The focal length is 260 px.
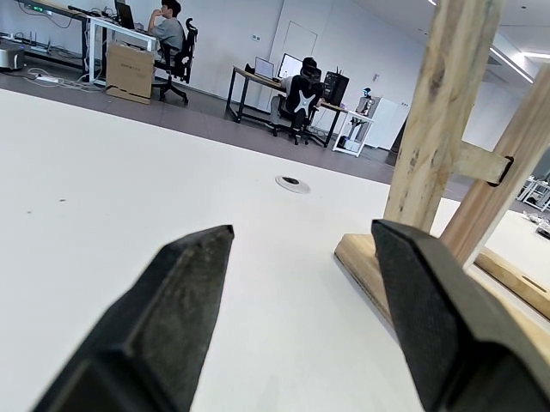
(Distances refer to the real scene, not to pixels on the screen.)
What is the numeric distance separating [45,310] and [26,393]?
4.6cm

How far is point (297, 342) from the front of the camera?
17.6cm

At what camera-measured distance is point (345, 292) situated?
240mm

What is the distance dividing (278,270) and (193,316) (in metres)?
0.17

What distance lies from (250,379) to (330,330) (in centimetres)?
7.2

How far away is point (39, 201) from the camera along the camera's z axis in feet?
0.68

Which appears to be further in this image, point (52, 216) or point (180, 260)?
point (52, 216)

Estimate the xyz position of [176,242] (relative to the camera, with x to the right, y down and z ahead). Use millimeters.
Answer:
(-33, 7, 74)

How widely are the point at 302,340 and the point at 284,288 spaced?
0.05 meters

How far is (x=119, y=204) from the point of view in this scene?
23.9cm

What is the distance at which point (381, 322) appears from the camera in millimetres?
222

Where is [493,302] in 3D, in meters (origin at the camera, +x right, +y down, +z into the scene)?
(0.047, 0.019, 0.060)

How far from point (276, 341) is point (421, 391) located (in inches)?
4.54

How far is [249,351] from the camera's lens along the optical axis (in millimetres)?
159

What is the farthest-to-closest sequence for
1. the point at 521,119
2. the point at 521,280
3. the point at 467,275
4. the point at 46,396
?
the point at 521,280
the point at 521,119
the point at 467,275
the point at 46,396

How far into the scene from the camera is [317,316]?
20.2 cm

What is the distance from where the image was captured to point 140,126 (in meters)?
0.42

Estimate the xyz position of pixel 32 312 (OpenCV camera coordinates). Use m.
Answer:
(-0.135, 0.049, 0.135)

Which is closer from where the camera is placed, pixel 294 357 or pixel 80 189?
pixel 294 357

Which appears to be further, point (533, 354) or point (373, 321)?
point (373, 321)

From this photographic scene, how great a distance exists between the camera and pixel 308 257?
0.27 meters

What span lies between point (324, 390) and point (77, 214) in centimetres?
22.7

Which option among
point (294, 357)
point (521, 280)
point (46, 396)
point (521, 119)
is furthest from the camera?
point (521, 280)
